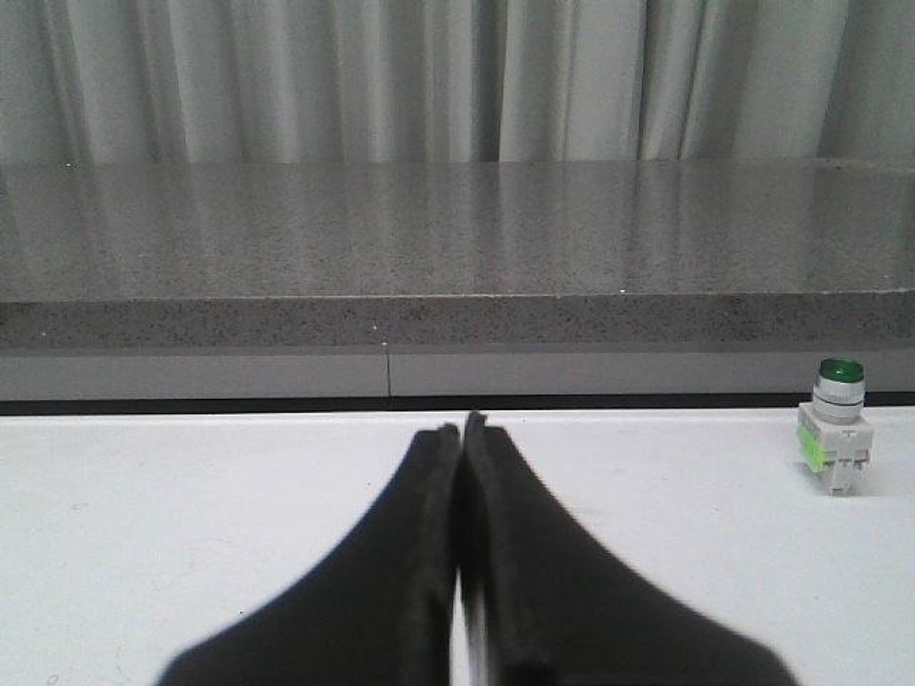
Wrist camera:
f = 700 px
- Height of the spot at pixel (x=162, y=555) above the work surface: 0.0 cm.
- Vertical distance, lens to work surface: 26.5 cm.
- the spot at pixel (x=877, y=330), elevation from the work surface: 6.7 cm.
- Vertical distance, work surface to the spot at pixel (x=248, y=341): 6.1 cm.
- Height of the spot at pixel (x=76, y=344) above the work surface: 6.0 cm.
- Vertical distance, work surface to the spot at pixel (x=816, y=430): 4.2 cm.
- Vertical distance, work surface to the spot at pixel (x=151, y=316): 8.2 cm.
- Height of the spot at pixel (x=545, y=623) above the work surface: 21.6 cm.
